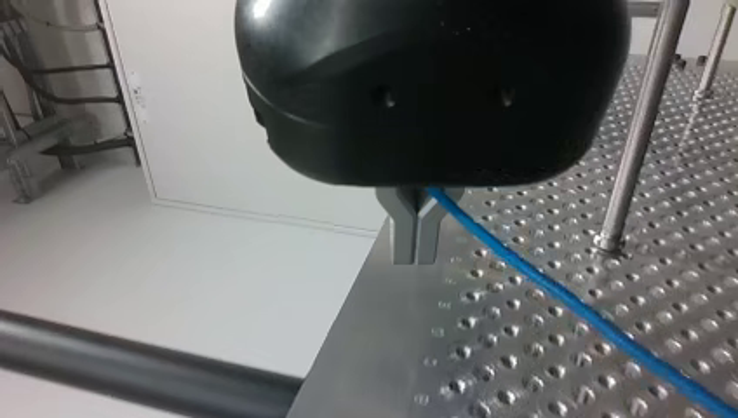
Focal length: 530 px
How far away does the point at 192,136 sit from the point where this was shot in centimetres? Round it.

The camera sees the point at 192,136 at a depth of 154 cm.

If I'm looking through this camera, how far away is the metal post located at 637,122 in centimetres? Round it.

Relative to the camera, the metal post located at 637,122 sits at a depth of 27 cm.

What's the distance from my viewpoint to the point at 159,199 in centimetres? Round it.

The estimated depth of the point at 159,199 from the camera is 171 cm.

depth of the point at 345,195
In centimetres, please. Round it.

The point at 345,195 lies at roughly 149 cm from the camera.

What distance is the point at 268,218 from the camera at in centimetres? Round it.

The range from the camera to the point at 268,218 is 161 cm.

